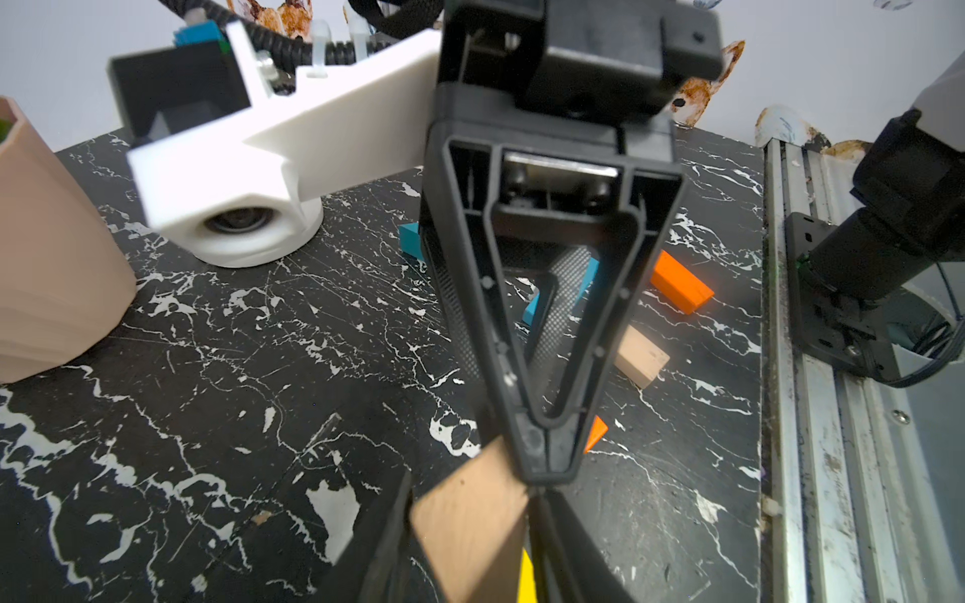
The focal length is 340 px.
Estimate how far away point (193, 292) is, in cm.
27.0
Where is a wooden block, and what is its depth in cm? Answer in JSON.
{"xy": [467, 518], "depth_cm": 7.6}
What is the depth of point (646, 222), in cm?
8.7
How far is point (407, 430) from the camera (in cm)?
22.1
